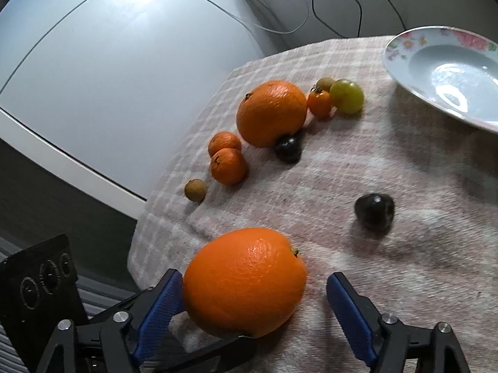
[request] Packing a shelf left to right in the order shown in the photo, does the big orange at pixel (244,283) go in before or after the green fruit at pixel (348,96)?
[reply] Before.
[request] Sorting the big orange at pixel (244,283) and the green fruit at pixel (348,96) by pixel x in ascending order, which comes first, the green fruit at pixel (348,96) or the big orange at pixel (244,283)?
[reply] The big orange.
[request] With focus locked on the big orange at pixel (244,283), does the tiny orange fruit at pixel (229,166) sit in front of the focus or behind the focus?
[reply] Behind the focus.
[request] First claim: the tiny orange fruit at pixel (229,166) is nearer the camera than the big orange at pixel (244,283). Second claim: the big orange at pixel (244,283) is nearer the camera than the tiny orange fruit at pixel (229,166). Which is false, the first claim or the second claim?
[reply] The first claim.
